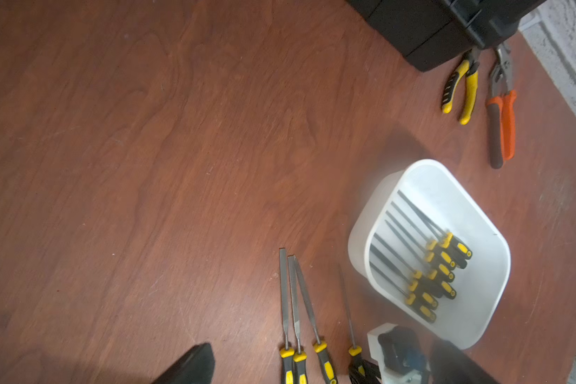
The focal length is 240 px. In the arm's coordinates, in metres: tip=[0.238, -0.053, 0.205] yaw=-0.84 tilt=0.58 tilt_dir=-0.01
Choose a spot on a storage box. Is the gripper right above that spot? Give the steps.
Storage box: pixel (358, 240)
Going straight down, the gripper lands at: (255, 254)
Gap right in the image ≈ 0.112 m
Gap up in the image ≈ 0.014 m
Image right, in the arm's axes = (cos(yaw), sin(yaw)) = (cos(-0.84), sin(-0.84)) = (0.667, -0.745)
Image up, in the arm's axes = (-sin(yaw), cos(yaw)) = (0.745, 0.667)
Move = gap right × image right + gap up × image up = 0.112 × (0.667, -0.745) + 0.014 × (0.745, 0.667) = (0.085, -0.074) m
New position = tip + move = (0.238, -0.053) + (0.085, -0.074) = (0.323, -0.127) m
Distance to move = √(0.085² + (-0.074)²) = 0.113 m
Lined up (within 0.02 m)? 0.113 ≥ 0.02, so no
